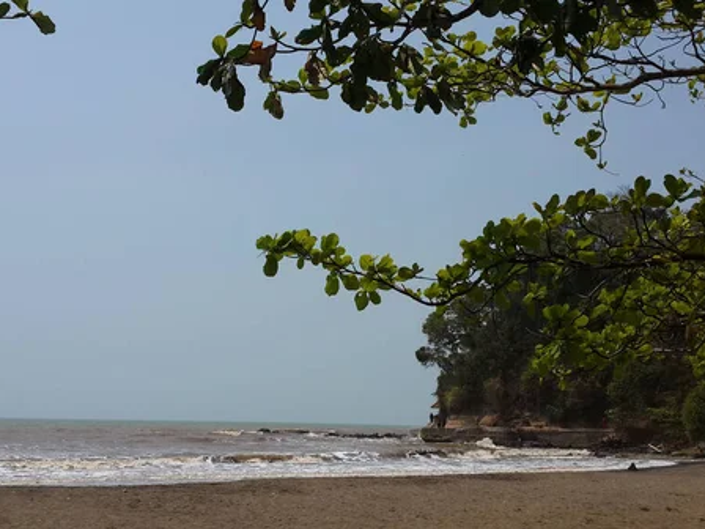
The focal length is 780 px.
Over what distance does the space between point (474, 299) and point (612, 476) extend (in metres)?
17.5

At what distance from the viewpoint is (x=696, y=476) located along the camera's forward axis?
1800cm

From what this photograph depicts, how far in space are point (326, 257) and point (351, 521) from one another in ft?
28.9

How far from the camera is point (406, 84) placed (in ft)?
10.6

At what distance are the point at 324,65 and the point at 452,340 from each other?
5018cm

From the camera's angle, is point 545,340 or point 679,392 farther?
point 679,392

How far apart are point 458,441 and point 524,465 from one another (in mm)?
21615

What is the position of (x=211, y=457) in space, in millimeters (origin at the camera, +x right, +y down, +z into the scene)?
(-4915, 6723, 26902)

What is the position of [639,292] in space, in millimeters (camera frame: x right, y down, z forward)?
(1249, 120, 3439)

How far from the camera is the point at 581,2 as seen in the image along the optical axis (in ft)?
5.95

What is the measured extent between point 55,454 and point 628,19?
2942 cm

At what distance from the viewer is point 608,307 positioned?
3094 millimetres

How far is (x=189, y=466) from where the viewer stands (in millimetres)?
22731

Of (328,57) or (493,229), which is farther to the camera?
(493,229)

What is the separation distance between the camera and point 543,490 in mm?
14930

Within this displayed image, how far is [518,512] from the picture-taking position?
1134 cm

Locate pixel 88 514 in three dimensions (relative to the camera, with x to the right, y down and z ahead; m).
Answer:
(-3.90, 3.69, 11.33)

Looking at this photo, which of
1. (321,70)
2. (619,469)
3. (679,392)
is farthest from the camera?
(679,392)

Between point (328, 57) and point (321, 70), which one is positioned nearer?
point (328, 57)

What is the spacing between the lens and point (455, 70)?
353cm

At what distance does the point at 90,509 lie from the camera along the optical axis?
11.8m

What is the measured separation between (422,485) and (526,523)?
5780 millimetres

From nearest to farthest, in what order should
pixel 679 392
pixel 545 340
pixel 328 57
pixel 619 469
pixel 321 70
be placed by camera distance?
pixel 328 57 < pixel 321 70 < pixel 545 340 < pixel 619 469 < pixel 679 392
